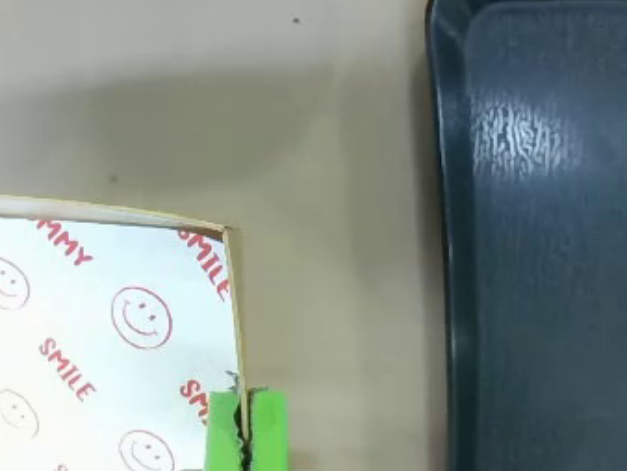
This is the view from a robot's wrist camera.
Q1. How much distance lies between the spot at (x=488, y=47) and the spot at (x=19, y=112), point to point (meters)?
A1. 0.22 meters

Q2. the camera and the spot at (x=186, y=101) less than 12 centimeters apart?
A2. no

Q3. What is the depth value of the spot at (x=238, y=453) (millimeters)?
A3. 122 millimeters

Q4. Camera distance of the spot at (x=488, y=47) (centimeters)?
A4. 28 centimeters

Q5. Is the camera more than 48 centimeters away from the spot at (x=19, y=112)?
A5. no

